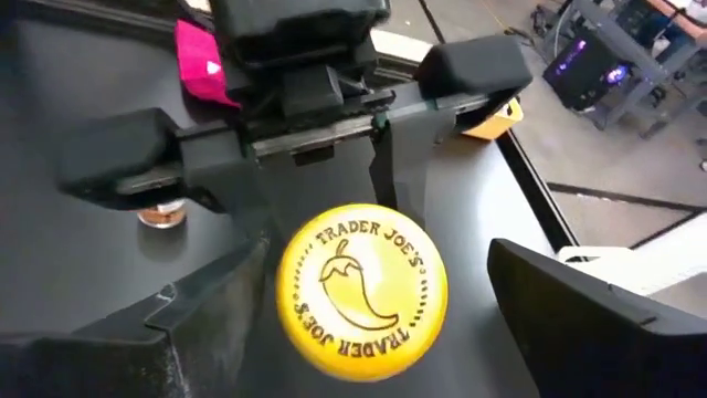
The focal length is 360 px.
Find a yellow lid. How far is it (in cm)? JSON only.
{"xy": [361, 276], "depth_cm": 8.9}
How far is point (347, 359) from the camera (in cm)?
8.5
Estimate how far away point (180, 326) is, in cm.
6.2
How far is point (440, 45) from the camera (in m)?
0.148
